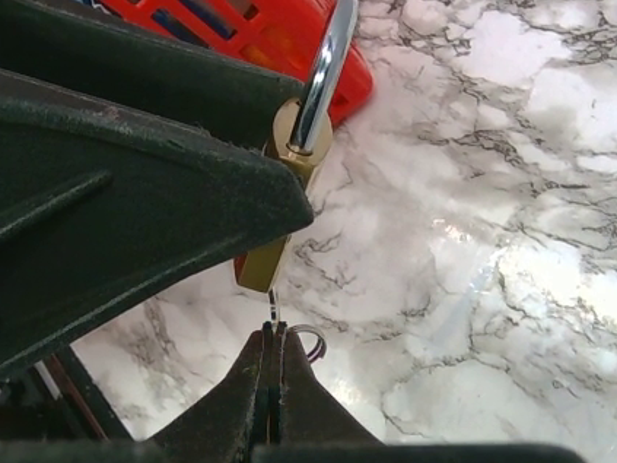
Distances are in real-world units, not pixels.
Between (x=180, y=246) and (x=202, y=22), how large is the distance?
0.664ft

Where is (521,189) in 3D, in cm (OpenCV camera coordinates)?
(11.3, -2.2, 30.6)

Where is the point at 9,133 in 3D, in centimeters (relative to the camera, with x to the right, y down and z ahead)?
(-4.9, -1.6, 9.4)

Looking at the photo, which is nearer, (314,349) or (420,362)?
(420,362)

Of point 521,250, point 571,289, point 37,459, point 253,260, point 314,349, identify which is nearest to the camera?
point 37,459

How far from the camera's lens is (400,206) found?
34.7cm

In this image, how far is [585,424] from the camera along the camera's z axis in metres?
0.254

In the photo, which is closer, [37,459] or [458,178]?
[37,459]

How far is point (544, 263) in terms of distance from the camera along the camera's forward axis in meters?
0.287

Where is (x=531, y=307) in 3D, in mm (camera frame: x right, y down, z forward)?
(111, 38, 284)

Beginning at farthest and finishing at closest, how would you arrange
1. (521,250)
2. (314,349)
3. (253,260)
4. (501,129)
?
1. (314,349)
2. (501,129)
3. (521,250)
4. (253,260)

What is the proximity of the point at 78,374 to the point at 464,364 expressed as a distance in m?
0.351

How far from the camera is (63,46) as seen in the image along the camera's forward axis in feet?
0.418

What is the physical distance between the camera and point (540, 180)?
30.1 centimetres

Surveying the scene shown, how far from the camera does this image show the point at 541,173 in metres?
0.302

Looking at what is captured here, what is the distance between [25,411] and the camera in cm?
47.3

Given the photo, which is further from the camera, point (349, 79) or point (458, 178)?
point (349, 79)

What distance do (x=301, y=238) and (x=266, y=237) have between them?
279mm

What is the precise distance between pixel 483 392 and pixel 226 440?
0.234 m

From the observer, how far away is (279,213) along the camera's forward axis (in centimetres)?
10.5

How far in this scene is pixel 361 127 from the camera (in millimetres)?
383

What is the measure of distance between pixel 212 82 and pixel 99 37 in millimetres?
26

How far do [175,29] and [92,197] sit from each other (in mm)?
202
